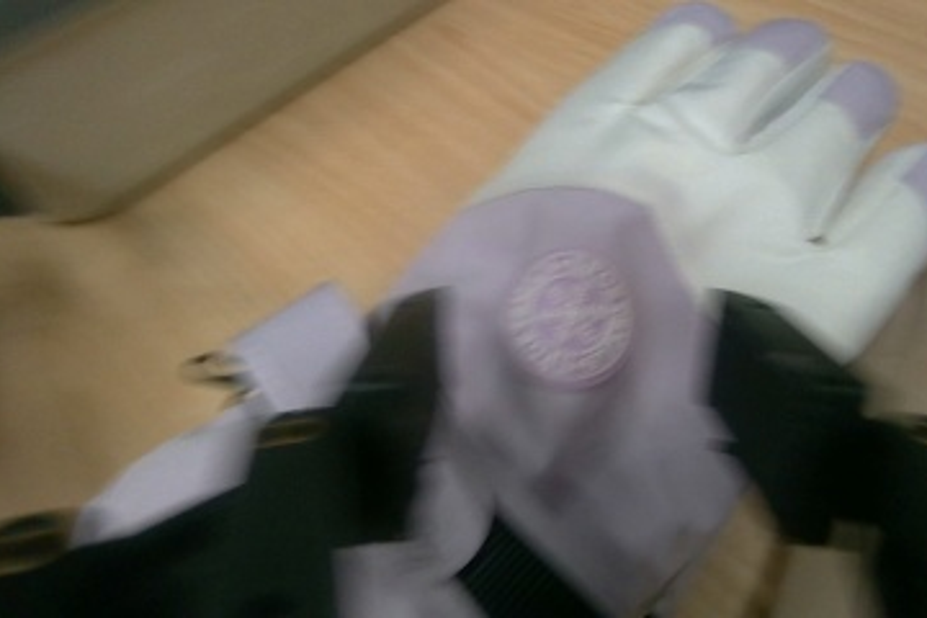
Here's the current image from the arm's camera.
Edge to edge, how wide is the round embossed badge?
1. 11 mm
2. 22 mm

2

